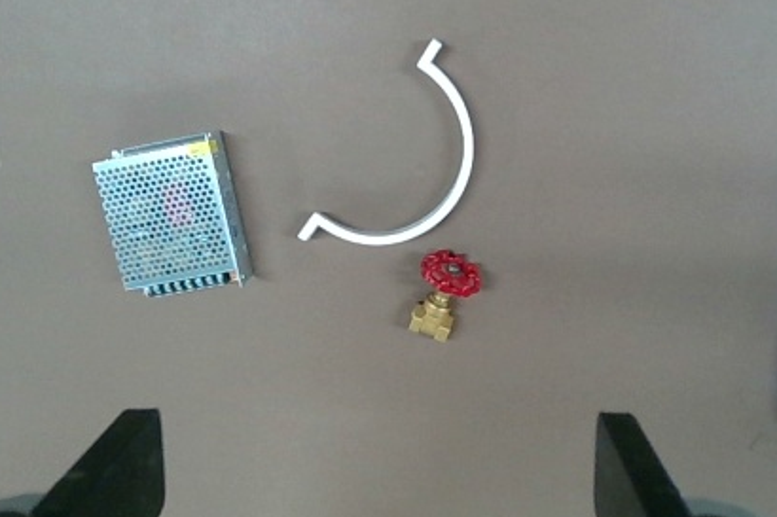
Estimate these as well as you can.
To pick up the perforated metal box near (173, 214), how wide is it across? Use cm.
10.6 centimeters, roughly.
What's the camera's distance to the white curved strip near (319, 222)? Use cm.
Roughly 61.0 centimeters.
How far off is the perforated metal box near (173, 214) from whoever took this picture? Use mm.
It's roughly 600 millimeters from the lens.
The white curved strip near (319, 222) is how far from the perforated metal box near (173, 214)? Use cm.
~11.9 centimeters
